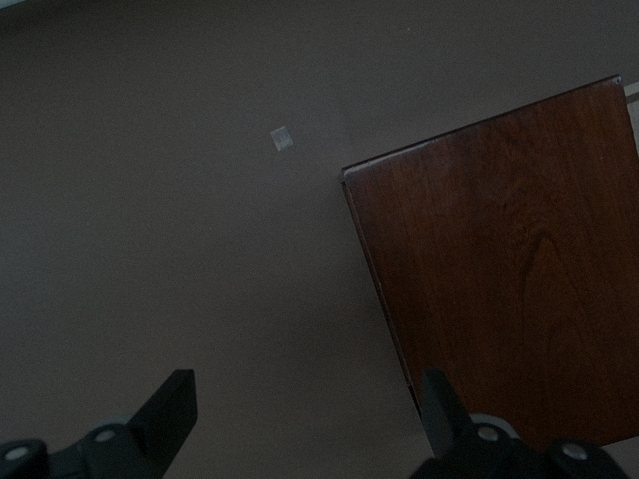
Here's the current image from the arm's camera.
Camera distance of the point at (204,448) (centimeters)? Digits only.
61.4
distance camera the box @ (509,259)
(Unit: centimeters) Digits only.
35.6
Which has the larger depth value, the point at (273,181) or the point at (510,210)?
point at (273,181)
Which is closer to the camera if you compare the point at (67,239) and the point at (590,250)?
point at (590,250)
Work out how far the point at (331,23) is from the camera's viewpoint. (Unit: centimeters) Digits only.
52.5
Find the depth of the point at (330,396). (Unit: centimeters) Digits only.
59.9
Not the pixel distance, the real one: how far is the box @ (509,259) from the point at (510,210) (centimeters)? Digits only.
4.6
